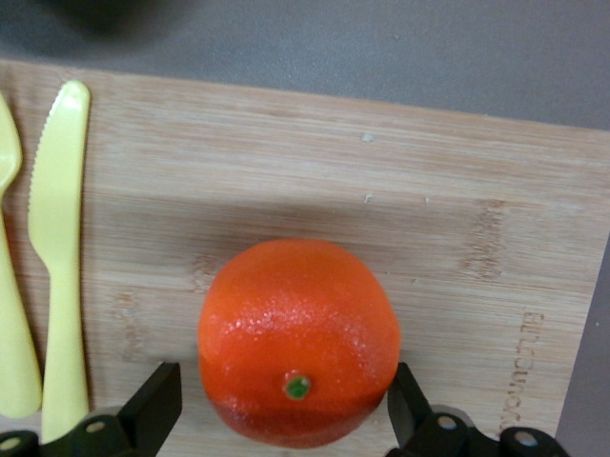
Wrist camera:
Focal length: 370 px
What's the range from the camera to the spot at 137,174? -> I'd say 15.7 cm.
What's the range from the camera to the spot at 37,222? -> I'd say 15.6 cm.
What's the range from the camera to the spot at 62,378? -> I'd say 16.9 cm.
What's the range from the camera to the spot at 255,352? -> I'd say 11.1 cm.
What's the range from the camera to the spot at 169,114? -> I'd say 15.2 cm.
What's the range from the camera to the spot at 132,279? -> I'd say 16.5 cm.
